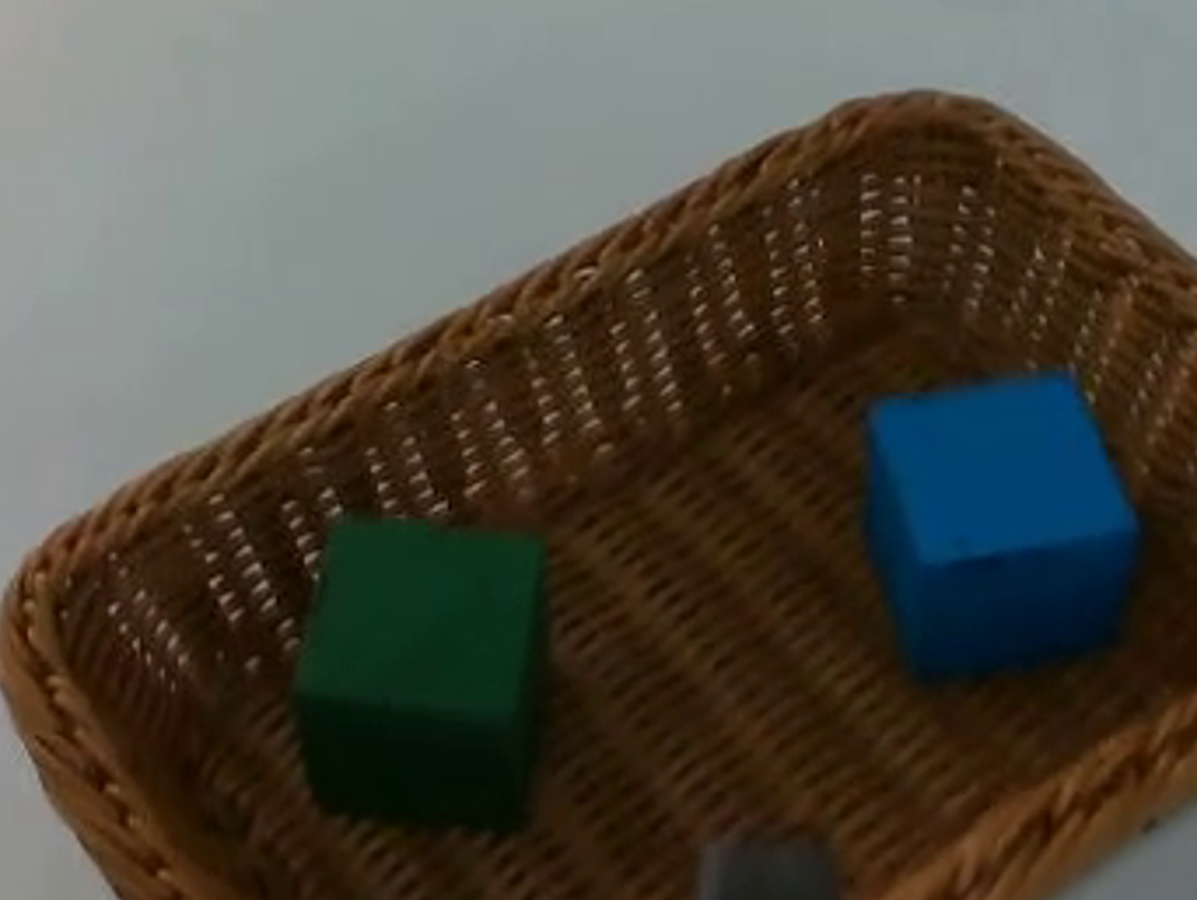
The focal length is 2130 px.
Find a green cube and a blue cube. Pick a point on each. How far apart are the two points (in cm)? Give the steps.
Green cube: pixel (428, 628), depth ≈ 46.6 cm
Blue cube: pixel (1002, 527), depth ≈ 48.0 cm
Offset across the image ≈ 13.0 cm
Depth offset = 48.0 - 46.6 = 1.4 cm
Distance = √(offset across the image² + depth offset²) = √(13.0² + 1.4²) = 13.1 cm
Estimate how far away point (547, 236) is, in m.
0.624
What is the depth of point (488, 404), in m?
0.529
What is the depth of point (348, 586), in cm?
47.2
